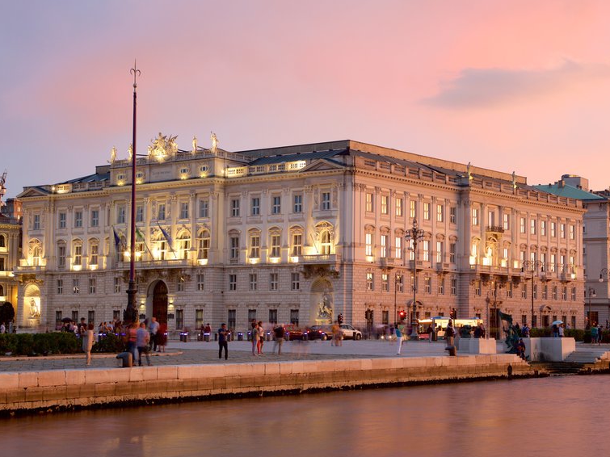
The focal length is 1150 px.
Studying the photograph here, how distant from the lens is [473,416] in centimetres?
3076

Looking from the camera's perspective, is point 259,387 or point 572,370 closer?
point 259,387

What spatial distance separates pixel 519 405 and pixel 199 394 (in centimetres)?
949

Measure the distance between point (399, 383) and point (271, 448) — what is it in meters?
18.0

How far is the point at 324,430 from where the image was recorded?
89.2 feet

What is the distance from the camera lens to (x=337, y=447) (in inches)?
955

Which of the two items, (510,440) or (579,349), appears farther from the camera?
(579,349)

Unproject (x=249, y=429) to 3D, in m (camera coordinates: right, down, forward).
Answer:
(-1.32, 4.76, 27.42)

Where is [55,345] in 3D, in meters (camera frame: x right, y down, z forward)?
(-9.96, 4.69, 46.47)

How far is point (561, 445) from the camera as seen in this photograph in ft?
81.5

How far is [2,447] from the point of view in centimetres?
2407

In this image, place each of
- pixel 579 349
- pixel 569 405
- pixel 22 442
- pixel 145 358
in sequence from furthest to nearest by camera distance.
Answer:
pixel 579 349 → pixel 145 358 → pixel 569 405 → pixel 22 442

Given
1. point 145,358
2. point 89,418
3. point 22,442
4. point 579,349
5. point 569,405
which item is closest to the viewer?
point 22,442

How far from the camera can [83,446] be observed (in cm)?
2419

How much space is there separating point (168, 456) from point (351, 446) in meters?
3.96

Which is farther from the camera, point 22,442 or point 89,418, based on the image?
point 89,418

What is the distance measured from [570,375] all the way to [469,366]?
7.52 metres

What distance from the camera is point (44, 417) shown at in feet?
96.0

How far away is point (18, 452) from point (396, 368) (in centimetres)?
2034

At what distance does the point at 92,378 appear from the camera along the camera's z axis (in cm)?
3158

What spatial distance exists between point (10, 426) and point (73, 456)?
5.14 m

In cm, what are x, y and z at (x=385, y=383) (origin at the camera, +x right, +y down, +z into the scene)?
(287, 550, 4095)

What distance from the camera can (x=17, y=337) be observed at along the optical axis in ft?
147
